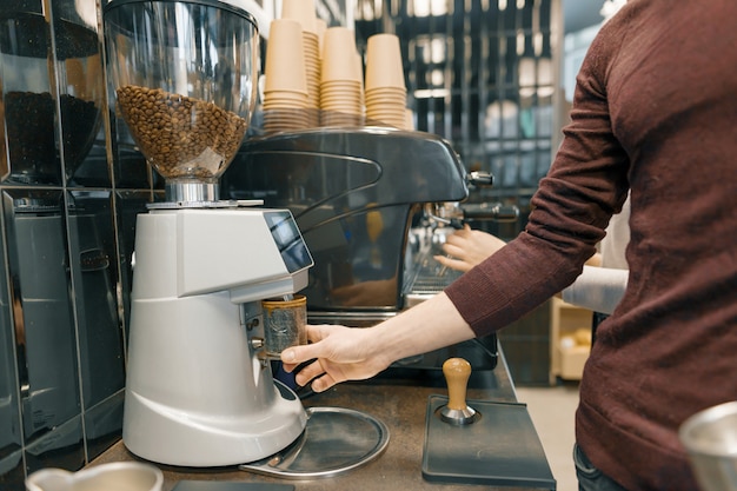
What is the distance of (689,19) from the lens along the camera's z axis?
512 mm

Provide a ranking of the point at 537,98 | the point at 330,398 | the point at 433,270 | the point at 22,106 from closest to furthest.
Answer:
the point at 22,106 → the point at 330,398 → the point at 433,270 → the point at 537,98

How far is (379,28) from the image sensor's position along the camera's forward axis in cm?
316

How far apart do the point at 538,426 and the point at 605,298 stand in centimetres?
193

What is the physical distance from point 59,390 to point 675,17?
2.67ft

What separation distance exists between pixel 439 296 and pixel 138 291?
1.25 ft

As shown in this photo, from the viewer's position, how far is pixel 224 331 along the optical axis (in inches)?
27.0

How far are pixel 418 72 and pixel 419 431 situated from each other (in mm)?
2666

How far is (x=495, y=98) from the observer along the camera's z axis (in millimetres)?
3076

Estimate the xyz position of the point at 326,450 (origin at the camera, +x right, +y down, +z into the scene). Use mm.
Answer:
(-56, 276, 743)

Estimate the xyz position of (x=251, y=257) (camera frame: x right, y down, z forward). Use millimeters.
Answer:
(-140, 14, 661)

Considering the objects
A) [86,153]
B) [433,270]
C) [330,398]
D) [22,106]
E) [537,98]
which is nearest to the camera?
[22,106]

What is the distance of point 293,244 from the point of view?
70 centimetres

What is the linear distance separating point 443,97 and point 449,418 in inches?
101

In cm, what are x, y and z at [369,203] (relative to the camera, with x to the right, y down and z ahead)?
(0, -7, 96)

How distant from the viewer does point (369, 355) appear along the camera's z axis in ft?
2.30

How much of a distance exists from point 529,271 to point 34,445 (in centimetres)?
63

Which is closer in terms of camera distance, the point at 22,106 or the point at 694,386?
the point at 694,386

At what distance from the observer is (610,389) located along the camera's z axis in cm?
57

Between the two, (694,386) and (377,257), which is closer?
(694,386)

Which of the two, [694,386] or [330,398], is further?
[330,398]

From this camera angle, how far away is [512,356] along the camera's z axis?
10.5ft

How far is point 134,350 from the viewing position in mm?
705
